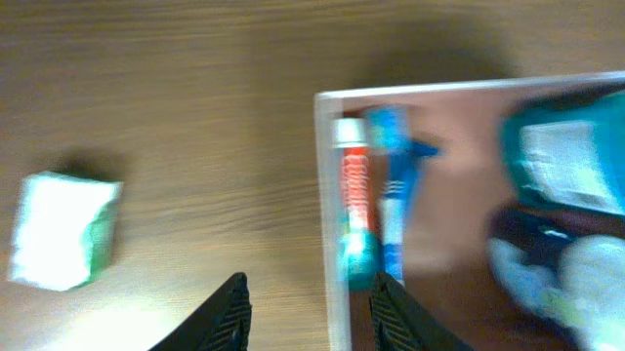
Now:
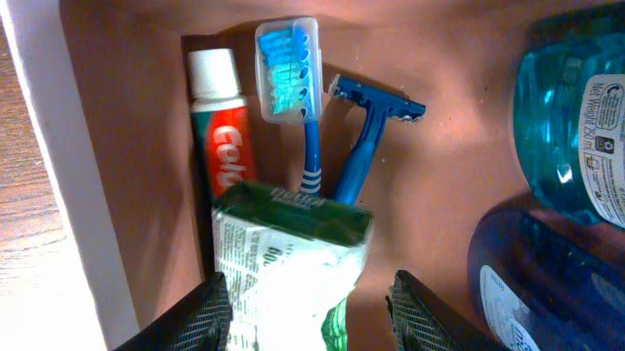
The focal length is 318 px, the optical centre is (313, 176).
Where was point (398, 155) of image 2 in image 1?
[438, 176]
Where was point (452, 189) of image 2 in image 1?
[471, 197]
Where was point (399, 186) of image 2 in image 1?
[439, 194]
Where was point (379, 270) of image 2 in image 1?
[429, 249]
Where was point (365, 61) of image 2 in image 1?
[418, 125]
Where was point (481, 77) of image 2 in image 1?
[482, 133]
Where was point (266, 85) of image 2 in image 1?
[372, 137]
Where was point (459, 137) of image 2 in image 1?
[472, 166]
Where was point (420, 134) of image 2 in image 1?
[449, 164]
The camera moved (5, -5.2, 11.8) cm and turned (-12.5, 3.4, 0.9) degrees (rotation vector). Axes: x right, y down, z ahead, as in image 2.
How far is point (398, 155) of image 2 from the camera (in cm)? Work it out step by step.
Same point in image 1: (438, 176)
Lens distortion: small
With the camera's turn undone = (438, 176) rotated by (12.5, -3.4, -0.9) degrees = (419, 104)
Shift in y = 104 - 155 = -51 px
Pixels from centre = 104 - 176 = -72 px
Depth = (focal length × move down - pixels from centre × move ahead) / shift = (318 × (-5.2) - (-72) × 11.8) / (-51) = (-1653.6 - (-849.6)) / (-51) = -804 / (-51) = 15.8 cm
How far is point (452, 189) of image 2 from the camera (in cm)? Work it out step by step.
Same point in image 1: (471, 197)
Lens distortion: small
With the camera's turn undone = (471, 197) rotated by (12.5, -3.4, -0.9) degrees = (449, 125)
Shift in y = 125 - 189 = -64 px
Pixels from centre = 125 - 176 = -51 px
Depth = (focal length × move down - pixels from centre × move ahead) / shift = (318 × (-5.2) - (-51) × 11.8) / (-64) = (-1653.6 - (-601.8)) / (-64) = -1051.8 / (-64) = 16.4 cm
